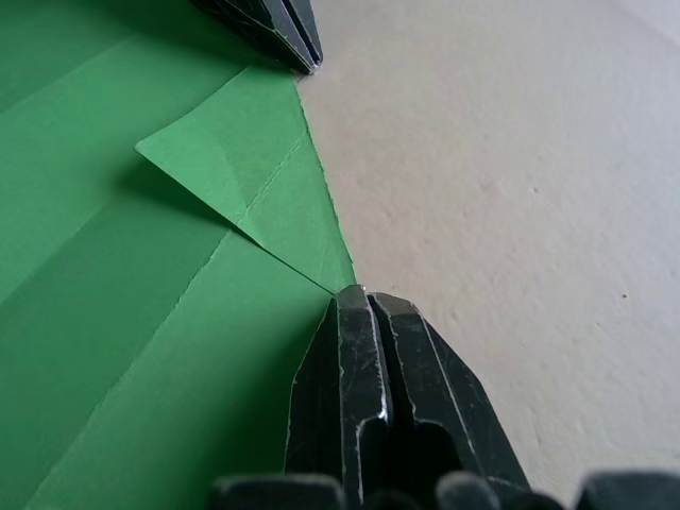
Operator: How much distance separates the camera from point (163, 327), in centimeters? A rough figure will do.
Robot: 9 centimeters
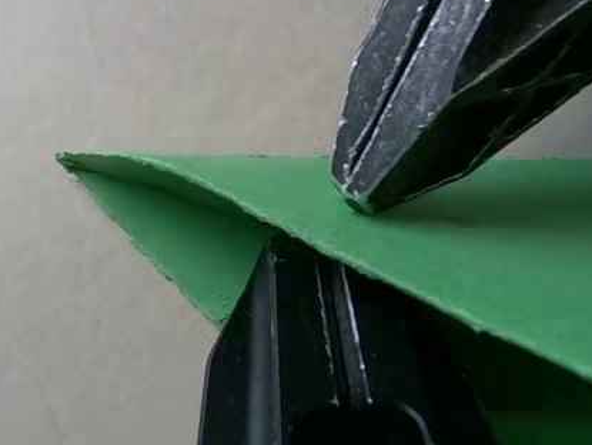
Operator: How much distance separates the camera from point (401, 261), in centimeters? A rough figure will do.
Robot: 7 centimeters
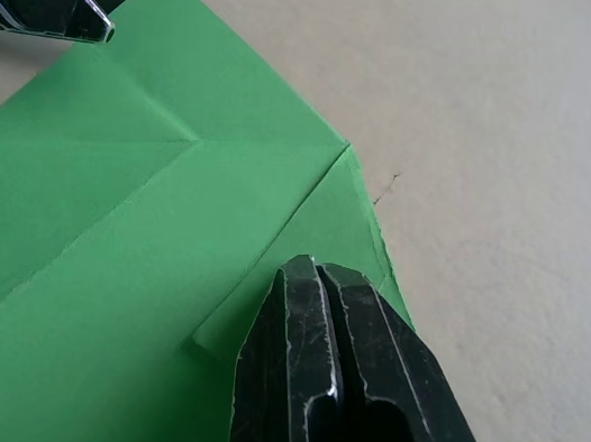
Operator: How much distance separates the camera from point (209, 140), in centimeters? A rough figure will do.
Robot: 12 centimeters
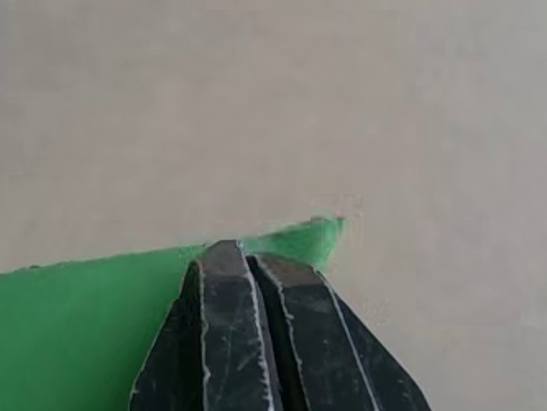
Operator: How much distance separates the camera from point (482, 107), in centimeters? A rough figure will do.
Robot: 13 centimeters
